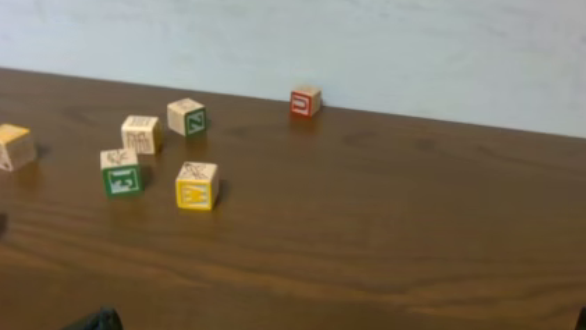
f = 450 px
Compare the depth of the point at <501, 46> and the point at <407, 245>; which is closer to the camera?
point at <407, 245>
Of the point at <489, 307> and the point at <28, 6>, which is a longer way from the camera?
point at <28, 6>
What's the depth of the point at <465, 198> in this frame? Use centimetres.
43.7
I want the one farther from the camera, the point at <499, 146> or the point at <422, 245>.
point at <499, 146>
Tell me the distance between the point at <465, 198> and the point at <499, 146>. Use centimetres.
14.3
For the log: distance between the point at <407, 245> and the point at <422, 245>? Use centimetres.
1.4
